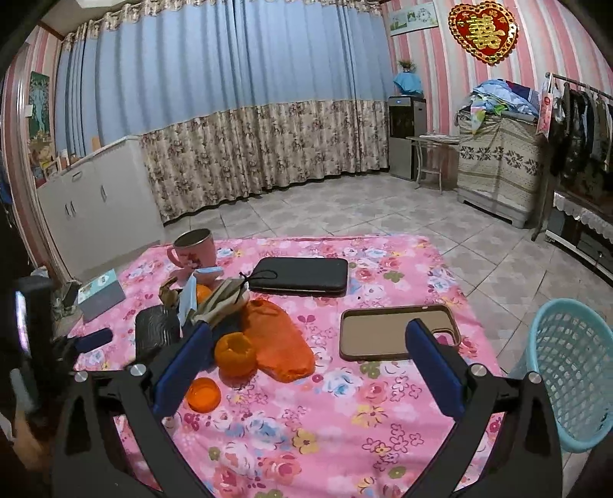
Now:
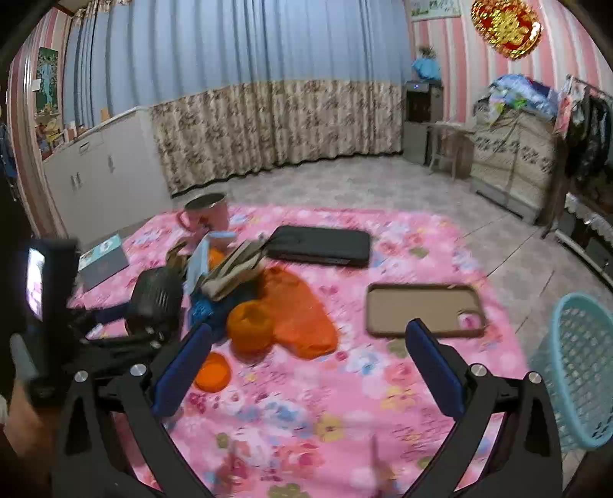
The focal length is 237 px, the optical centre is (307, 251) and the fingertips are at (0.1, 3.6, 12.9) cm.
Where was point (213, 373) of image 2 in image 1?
[205, 396]
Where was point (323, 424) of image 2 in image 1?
[300, 438]
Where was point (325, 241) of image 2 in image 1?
[303, 272]
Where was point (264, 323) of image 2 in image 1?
[247, 351]
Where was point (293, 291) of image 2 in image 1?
[273, 321]
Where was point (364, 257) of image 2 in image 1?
[341, 284]
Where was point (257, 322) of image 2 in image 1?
[241, 351]
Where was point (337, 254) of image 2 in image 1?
[315, 284]
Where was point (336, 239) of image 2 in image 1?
[314, 269]
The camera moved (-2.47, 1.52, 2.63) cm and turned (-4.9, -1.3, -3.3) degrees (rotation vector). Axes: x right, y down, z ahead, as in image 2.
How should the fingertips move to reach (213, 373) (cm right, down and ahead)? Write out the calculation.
Same point in image 1: (205, 396)
Lens distortion: too large to triangulate
Depth ≈ 19.4 cm
Right of the camera ≈ -9.1 cm
Down from the camera ≈ 11.8 cm
Offset = (right, down, depth) - fingertips = (-9.1, 11.8, 19.4) - (0.1, 3.6, 12.9) = (-9.2, 8.2, 6.5) cm
Between the fingers? no
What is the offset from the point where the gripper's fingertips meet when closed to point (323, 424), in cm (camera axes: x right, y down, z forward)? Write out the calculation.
Same point in image 1: (300, 438)
Lens distortion: too large to triangulate
Depth ≈ 15.3 cm
Right of the camera ≈ 1.3 cm
Down from the camera ≈ 13.9 cm
Offset = (right, down, depth) - fingertips = (1.3, 13.9, 15.3) - (0.1, 3.6, 12.9) = (1.2, 10.3, 2.4) cm
Between the fingers? no
